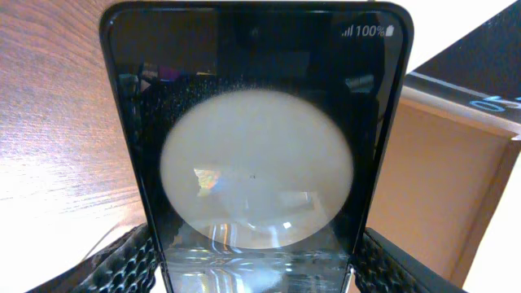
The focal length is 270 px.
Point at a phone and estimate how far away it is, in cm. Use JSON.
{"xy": [256, 84], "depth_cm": 6.7}
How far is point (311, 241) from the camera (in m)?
0.090
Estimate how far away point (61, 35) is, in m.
0.194
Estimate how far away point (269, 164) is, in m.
0.077
